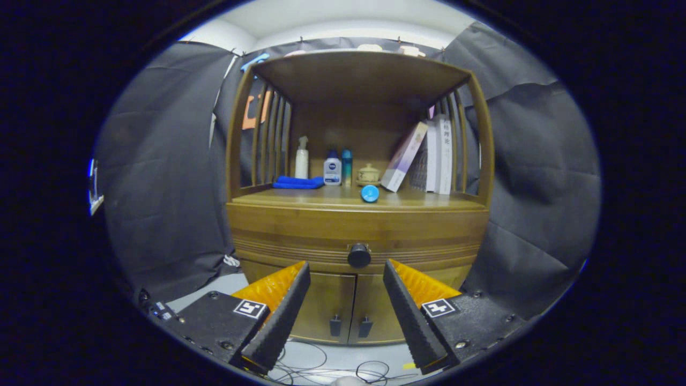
Let me know whether the brown wooden cabinet at (471,161) is farther from the camera than 50 cm. (Y/N)
Y
Along the viewing direction, how far away is the small lidded ceramic pot at (369,173)? Use centimeters. A rough figure will do.
55
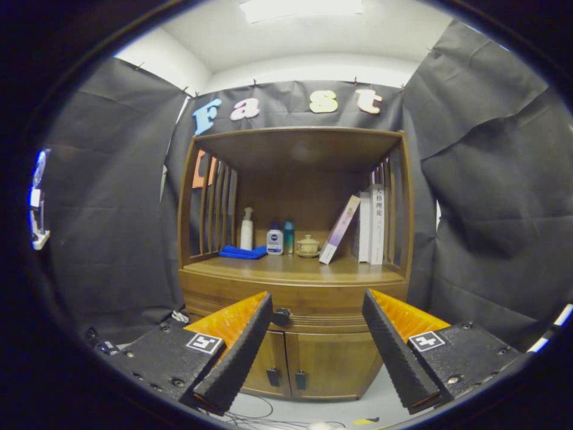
Let me know whether the folded blue cloth at (243,253) is farther from the camera than 100 cm. (Y/N)
N
Along the viewing direction, how far away is the white pump bottle at (247,229)? Use centimeters. A rough figure will do.
73
